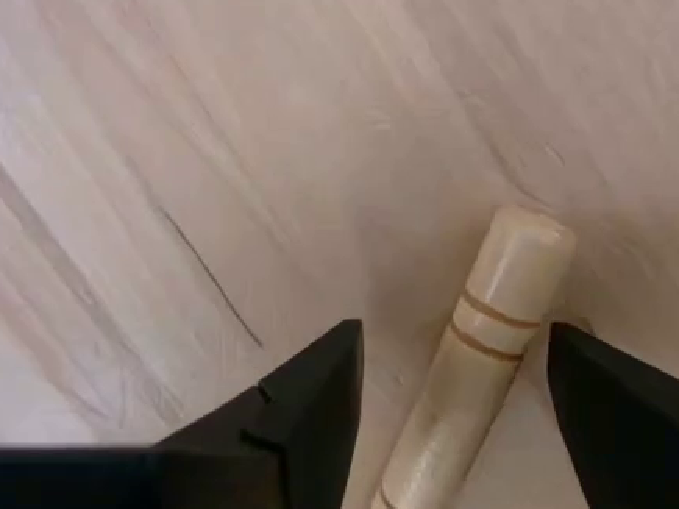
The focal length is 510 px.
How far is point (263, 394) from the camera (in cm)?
7.1
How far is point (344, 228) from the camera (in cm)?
10.8
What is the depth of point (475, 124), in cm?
10.2
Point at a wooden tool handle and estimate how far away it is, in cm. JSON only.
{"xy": [528, 247], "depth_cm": 9.6}
